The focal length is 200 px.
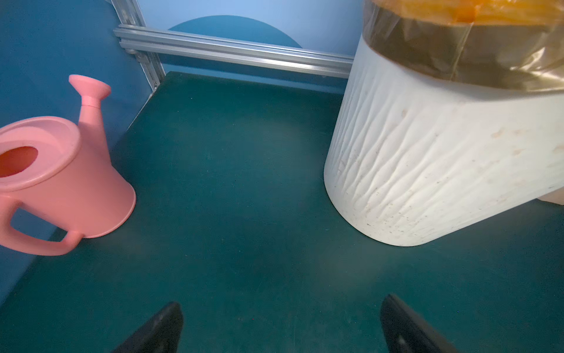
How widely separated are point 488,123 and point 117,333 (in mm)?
385

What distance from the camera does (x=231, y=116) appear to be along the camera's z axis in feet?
1.352

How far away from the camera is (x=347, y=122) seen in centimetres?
23.7

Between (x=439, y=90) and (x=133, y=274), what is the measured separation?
0.357 metres

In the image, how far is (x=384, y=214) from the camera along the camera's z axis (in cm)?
25.0

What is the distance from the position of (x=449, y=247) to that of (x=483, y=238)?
6.9cm

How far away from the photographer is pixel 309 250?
28.7 centimetres

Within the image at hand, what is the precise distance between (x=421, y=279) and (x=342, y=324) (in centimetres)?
13.4

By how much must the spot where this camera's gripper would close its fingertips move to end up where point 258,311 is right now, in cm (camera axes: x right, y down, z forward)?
(-2.3, 8.4, 15.1)

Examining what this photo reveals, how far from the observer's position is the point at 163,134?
37.6 cm

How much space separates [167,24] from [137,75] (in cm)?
12.2

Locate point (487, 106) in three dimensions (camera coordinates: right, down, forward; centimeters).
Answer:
(13.0, -5.1, 12.2)

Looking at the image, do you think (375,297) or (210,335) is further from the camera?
(375,297)

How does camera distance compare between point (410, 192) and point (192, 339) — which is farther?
point (192, 339)

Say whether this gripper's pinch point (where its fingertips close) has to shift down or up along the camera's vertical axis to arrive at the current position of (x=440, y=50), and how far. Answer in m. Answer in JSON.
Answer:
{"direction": "up", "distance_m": 0.133}

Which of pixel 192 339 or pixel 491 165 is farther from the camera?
pixel 192 339

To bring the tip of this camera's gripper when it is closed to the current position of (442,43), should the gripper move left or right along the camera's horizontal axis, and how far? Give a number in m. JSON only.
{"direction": "right", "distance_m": 0.099}

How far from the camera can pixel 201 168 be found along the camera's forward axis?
0.344 meters

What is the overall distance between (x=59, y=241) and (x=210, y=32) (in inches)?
16.88

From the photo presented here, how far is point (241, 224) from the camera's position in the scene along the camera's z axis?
299mm

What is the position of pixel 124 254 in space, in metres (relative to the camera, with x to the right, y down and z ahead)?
(-0.207, 0.074, 0.267)

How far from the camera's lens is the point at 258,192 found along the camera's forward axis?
328mm

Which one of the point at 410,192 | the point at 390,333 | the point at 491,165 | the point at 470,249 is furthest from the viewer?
the point at 470,249

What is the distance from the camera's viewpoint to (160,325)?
0.259ft

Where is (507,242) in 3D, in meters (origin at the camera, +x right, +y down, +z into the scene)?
(0.373, 0.071, 0.320)

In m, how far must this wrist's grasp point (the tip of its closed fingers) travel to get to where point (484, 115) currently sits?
0.169

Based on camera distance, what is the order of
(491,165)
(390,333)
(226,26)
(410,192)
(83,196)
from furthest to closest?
1. (226,26)
2. (83,196)
3. (410,192)
4. (491,165)
5. (390,333)
